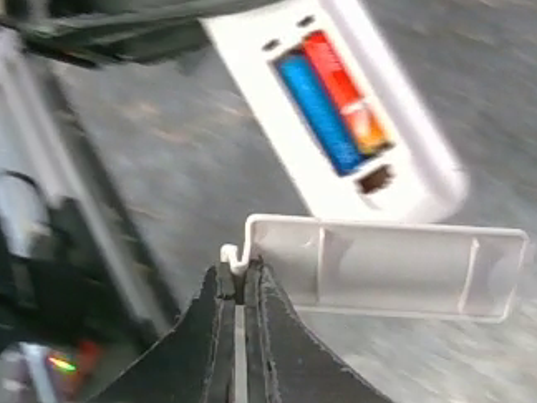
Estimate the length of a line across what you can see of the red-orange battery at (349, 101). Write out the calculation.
Physical size ≈ 4.4 cm
Edge pixels: (312, 33), (378, 152)
Size in the image = sqrt((378 - 312)^2 + (152 - 33)^2) = 136 px
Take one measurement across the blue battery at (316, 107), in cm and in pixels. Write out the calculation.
Physical size ≈ 4.3 cm
Edge pixels: (287, 55), (353, 170)
Size in the image = sqrt((353 - 287)^2 + (170 - 55)^2) = 133 px
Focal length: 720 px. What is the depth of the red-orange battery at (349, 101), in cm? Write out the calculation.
Distance = focal length * physical size / size in the image = 720 * 4.4 / 136 = 23.3 cm
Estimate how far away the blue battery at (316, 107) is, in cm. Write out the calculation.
Distance = focal length * physical size / size in the image = 720 * 4.3 / 133 = 23.3 cm
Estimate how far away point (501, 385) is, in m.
0.34
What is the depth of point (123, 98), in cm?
59.5
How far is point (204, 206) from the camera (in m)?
0.51
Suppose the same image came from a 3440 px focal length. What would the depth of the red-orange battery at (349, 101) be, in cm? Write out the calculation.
Distance = focal length * physical size / size in the image = 3440 * 4.4 / 136 = 111.3 cm
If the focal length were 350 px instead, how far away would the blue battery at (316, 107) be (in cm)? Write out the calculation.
Distance = focal length * physical size / size in the image = 350 * 4.3 / 133 = 11.3 cm
